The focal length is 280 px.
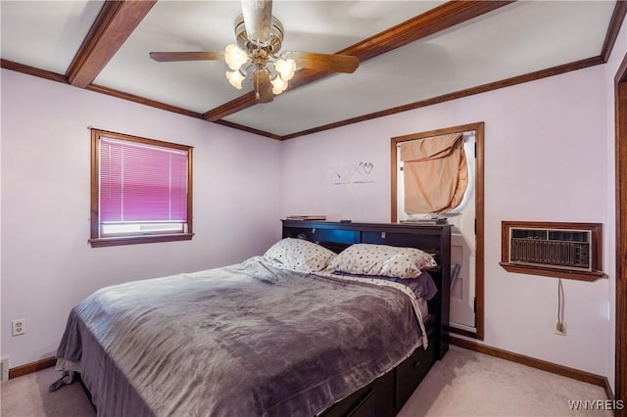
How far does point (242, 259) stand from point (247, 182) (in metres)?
1.07

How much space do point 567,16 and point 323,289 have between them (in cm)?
231

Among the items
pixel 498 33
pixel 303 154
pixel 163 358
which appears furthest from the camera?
pixel 303 154

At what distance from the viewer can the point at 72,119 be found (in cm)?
253

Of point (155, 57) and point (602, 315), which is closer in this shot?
point (155, 57)

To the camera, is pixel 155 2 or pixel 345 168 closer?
pixel 155 2

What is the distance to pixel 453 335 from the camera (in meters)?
2.82

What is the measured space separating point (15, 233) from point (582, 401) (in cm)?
440

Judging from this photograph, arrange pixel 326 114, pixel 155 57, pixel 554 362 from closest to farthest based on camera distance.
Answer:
pixel 155 57, pixel 554 362, pixel 326 114

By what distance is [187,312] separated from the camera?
159 cm

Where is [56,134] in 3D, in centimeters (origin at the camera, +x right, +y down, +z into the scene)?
(-223, -64, 245)

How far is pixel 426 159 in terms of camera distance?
2947mm

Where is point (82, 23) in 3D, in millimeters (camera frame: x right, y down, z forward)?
(-1459, -1168, 1788)

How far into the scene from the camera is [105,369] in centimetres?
152

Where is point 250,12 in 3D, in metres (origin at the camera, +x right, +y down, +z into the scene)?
(-0.28, -0.88, 1.27)

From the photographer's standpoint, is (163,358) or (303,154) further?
(303,154)

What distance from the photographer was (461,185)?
9.07 ft

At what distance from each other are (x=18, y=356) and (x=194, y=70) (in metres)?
2.71

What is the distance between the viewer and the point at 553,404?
193 cm

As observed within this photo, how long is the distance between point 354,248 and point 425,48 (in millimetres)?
1722

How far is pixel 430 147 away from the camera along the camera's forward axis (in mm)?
2916

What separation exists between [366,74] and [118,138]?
2449 mm

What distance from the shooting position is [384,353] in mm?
1628
